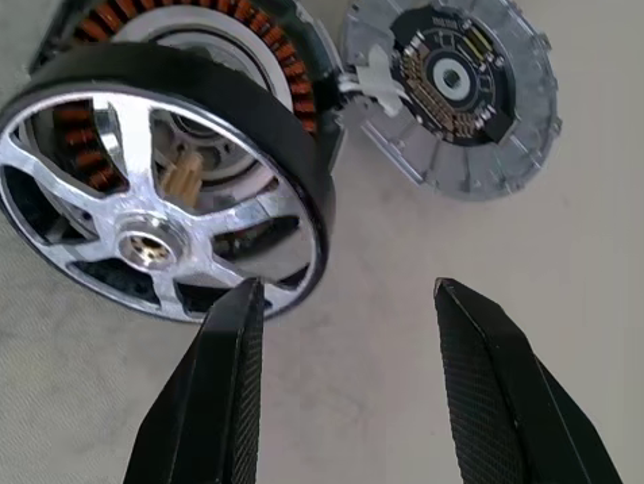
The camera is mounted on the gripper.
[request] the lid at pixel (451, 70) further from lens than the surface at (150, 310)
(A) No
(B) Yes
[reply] (B) Yes
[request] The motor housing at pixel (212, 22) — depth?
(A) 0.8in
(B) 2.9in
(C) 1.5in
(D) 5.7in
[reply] (D) 5.7in
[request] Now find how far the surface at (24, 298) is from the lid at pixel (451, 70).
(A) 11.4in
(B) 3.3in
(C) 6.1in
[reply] (C) 6.1in
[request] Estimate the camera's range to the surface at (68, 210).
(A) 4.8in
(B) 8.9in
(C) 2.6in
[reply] (A) 4.8in
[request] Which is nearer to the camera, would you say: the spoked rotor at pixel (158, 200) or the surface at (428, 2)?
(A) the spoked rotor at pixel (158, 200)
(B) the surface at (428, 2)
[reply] (A) the spoked rotor at pixel (158, 200)
